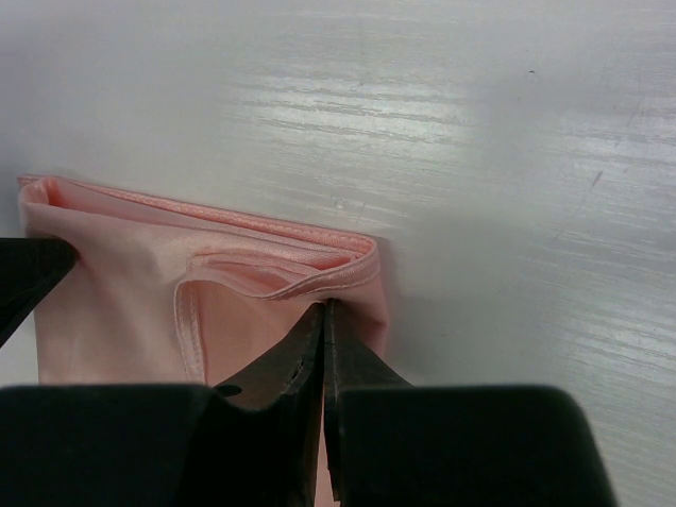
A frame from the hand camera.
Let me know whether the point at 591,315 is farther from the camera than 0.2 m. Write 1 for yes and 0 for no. 0
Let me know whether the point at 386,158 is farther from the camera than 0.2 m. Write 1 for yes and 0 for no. 0
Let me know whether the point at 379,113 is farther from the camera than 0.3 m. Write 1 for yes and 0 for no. 0
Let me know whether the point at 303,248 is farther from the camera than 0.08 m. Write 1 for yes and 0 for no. 1
